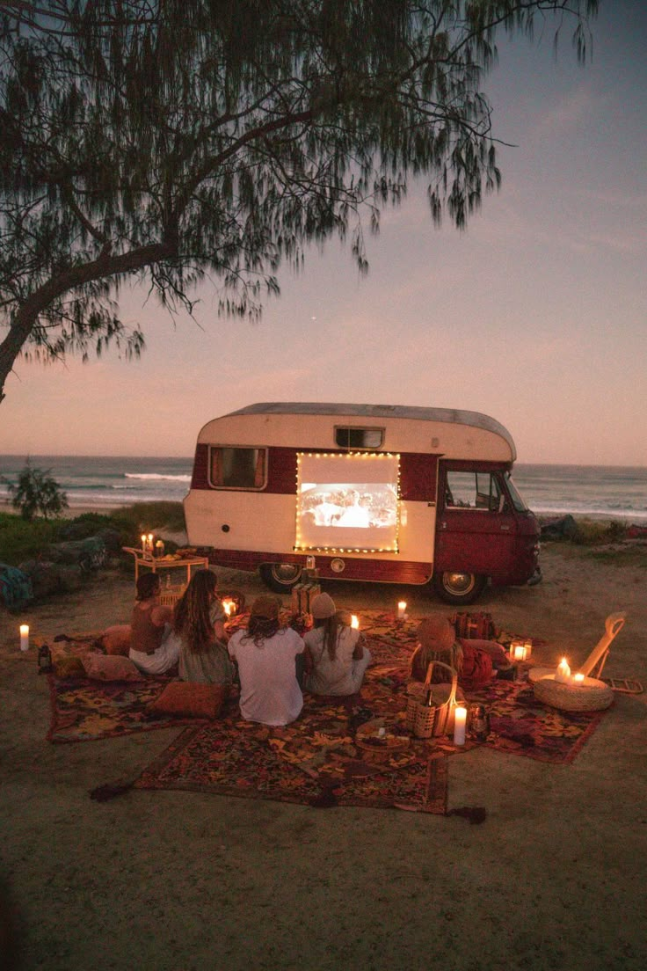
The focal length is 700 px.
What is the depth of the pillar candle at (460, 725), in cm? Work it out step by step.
Edge pixels: (460, 705), (459, 747)
Actual size ~ 33.0 cm
Size in the image = sqrt((460 - 459)**2 + (747 - 705)**2) = 42 px
Depth = focal length * actual size / size in the image = 700 * 33.0 / 42 = 550.0 cm
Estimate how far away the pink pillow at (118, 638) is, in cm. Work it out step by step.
Edge pixels: (117, 624), (117, 655)
Actual size ~ 33.3 cm
Size in the image = 655 - 624 = 31 px
Depth = focal length * actual size / size in the image = 700 * 33.3 / 31 = 751.9 cm
